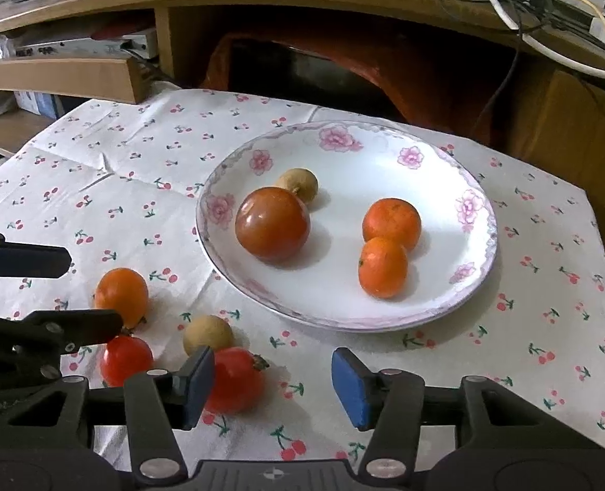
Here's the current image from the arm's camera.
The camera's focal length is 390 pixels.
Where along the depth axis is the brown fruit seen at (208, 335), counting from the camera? 0.179 m
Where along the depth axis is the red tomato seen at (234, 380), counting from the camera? 0.157 m
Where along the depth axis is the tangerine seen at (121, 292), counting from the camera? 0.190 m
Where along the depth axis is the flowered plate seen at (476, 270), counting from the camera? 0.192 m
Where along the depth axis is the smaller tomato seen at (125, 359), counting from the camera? 0.152 m
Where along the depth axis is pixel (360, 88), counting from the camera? 0.410 m
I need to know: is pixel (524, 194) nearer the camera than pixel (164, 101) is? Yes
